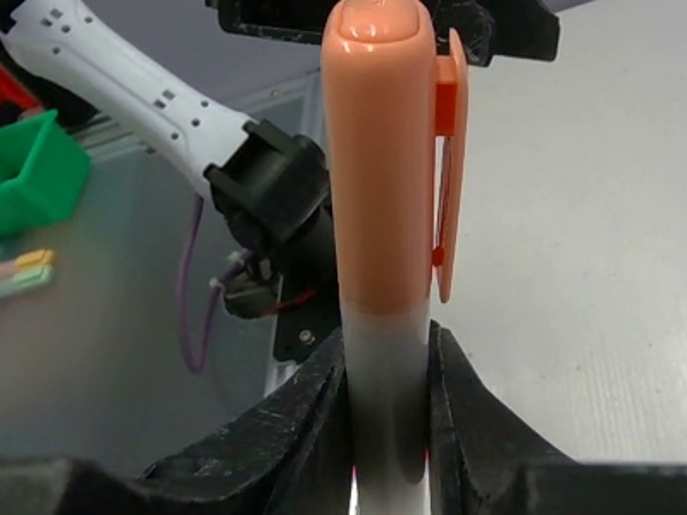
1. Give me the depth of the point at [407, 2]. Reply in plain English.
It's 3.2 in away.
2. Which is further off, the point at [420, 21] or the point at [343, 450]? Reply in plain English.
I'd go with the point at [343, 450].
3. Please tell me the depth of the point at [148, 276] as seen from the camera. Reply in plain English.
It's about 28.8 in away.
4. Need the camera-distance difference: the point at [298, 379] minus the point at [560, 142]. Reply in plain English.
My estimate is -19.1 in.
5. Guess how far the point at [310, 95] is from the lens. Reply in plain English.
Roughly 31.3 in.
